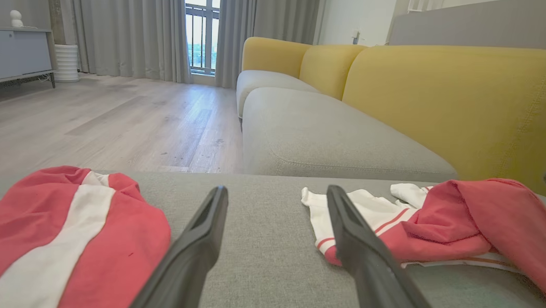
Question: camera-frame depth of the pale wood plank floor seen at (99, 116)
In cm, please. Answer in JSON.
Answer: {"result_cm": 174.2}

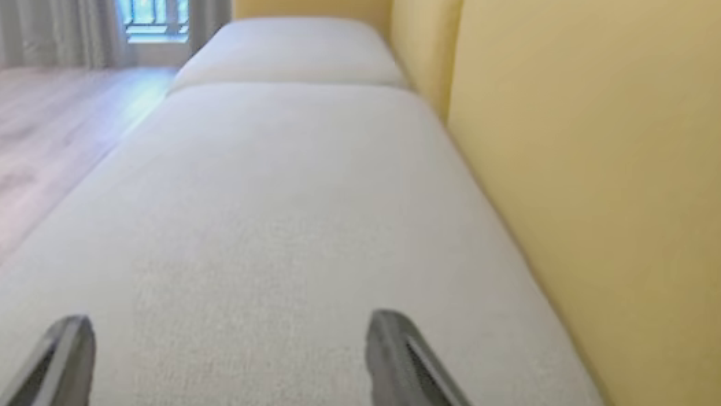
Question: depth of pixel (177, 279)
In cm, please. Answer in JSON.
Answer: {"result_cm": 57.9}

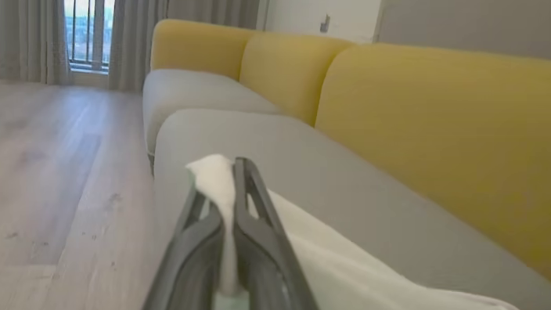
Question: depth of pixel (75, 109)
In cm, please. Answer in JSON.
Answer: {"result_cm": 237.2}

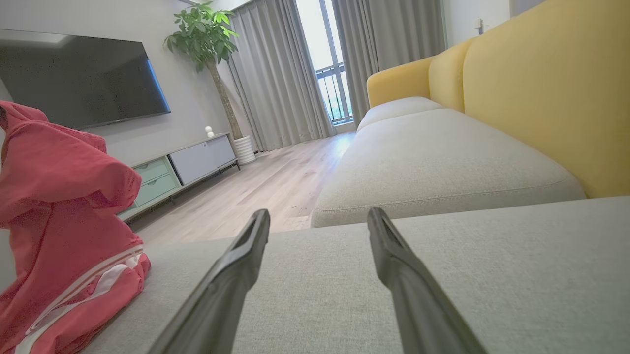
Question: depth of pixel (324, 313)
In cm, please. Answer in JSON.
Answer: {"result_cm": 24.0}

